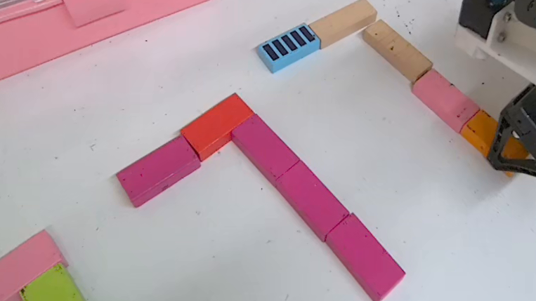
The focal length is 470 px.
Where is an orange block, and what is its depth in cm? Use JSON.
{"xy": [208, 131], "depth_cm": 40.1}
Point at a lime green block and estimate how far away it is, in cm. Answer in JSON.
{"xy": [53, 300], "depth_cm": 31.8}
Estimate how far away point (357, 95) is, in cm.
45.2
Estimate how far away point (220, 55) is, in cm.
46.6
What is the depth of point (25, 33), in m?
0.41
